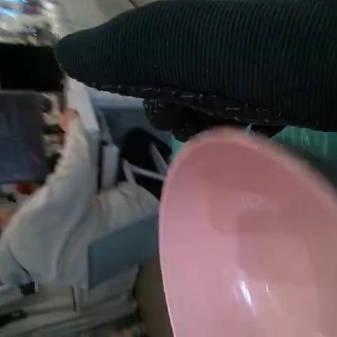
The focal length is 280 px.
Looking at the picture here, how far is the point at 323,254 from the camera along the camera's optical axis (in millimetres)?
130

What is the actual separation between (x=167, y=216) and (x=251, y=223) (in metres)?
0.046

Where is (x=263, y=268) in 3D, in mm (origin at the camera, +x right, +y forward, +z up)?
(55, 160, -58)

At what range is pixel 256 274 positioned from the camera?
0.537 feet

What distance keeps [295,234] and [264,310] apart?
0.055 meters

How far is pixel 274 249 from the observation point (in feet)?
0.495

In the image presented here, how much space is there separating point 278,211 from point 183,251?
0.060m

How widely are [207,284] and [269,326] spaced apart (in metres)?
0.042

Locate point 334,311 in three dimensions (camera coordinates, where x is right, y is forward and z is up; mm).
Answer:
(80, 130, -69)

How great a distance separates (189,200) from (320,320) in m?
0.089

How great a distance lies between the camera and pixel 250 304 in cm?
16.5

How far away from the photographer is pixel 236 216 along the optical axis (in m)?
0.151

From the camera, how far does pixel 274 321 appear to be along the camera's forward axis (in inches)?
6.12

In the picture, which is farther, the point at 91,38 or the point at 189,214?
the point at 189,214

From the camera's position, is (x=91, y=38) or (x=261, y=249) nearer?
(x=91, y=38)

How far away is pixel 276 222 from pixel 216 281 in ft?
0.184

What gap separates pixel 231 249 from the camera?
0.165m

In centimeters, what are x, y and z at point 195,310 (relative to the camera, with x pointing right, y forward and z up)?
(1.6, 16.8, -8.5)

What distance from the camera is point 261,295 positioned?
16.3 cm

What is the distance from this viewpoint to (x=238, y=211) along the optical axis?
0.487ft
